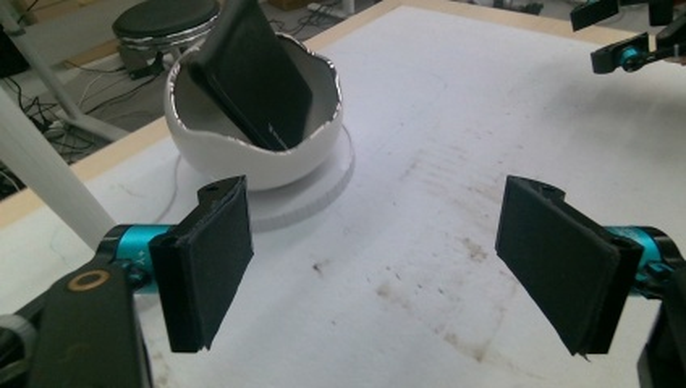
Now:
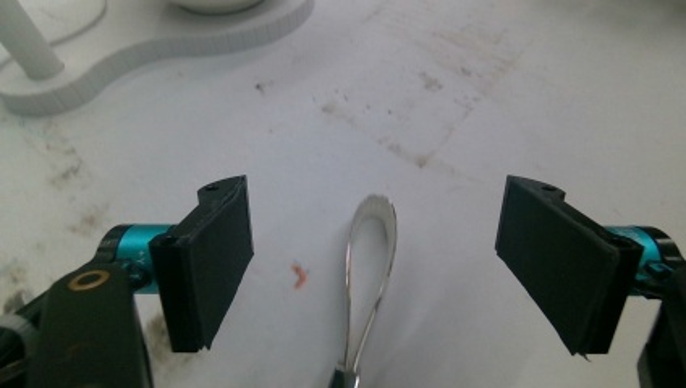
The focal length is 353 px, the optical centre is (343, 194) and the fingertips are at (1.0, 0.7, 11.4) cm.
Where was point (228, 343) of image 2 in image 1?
out of view
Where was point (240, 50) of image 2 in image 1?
[294, 223]
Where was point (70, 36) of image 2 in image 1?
[148, 214]
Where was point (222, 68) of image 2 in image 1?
[281, 246]
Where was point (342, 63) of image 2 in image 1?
[389, 232]
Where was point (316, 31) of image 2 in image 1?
[360, 193]
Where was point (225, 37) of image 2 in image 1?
[282, 216]
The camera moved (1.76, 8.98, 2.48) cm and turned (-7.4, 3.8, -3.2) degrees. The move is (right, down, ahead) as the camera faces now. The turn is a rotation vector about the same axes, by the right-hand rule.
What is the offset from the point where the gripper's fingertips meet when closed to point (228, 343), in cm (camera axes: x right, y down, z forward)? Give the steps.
In image 1: out of view, so can't triangulate
Depth by eye ≈ 13.8 cm
Right of the camera = (x - centre x) × depth / focal length = (228 - 343) × 13.8 / 353 = -4.5 cm
Down from the camera = (y - centre y) × depth / focal length = (343 - 194) × 13.8 / 353 = 5.8 cm
Offset = (right, down, depth) - fingertips = (-4.5, 5.8, 13.8) - (1.0, 0.7, 11.4) = (-5.5, 5.1, 2.4) cm
Would the fingertips close on that exact spot? no
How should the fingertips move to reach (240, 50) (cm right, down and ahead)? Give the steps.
In image 1: (294, 223)
Lens distortion: small
Without the rotation = (294, 223) rotated by (7.4, -3.8, 3.2) degrees = (270, 174)
Disparity in y = 174 - 50 = 124 px
Pixels from centre = 174 - 194 = -20 px
Depth = (focal length × move down - pixels from centre × move ahead) / disparity = (353 × 8.98 - (-20) × 2.48) / 124 = (3169.94 - (-49.6)) / 124 = 3219.54 / 124 = 26.0 cm
Right of the camera = (x - centre x) × depth / focal length = (240 - 343) × 26.0 / 353 = -7.6 cm
Down from the camera = (y - centre y) × depth / focal length = (50 - 194) × 26.0 / 353 = -10.6 cm
Offset = (right, down, depth) - fingertips = (-7.6, -10.6, 26.0) - (1.0, 0.7, 11.4) = (-8.6, -11.3, 14.6) cm
Would the fingertips close on that exact spot? no
